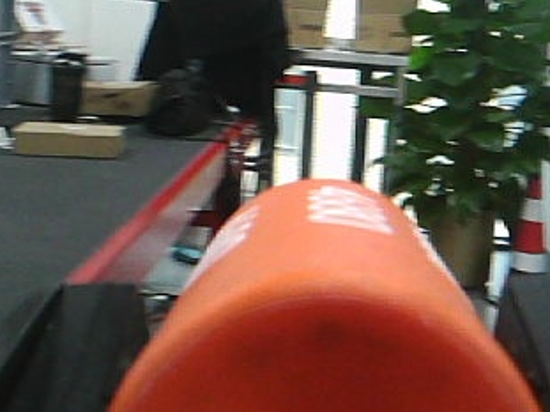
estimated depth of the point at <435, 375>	8.9 centimeters
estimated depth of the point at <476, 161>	333.5 centimeters
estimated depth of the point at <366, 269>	9.4 centimeters
